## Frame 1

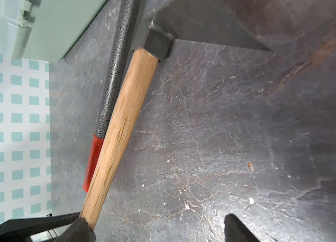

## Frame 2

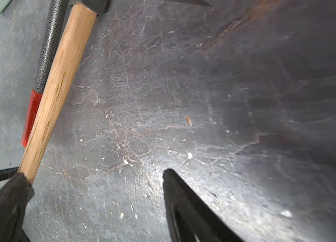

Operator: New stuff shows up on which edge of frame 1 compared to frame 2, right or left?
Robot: left
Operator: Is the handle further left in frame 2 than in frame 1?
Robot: yes
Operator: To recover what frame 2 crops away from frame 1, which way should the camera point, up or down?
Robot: up
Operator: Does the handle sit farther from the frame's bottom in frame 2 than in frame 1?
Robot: yes
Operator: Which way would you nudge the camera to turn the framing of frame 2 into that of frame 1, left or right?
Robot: left
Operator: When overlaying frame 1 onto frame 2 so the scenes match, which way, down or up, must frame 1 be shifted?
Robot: up
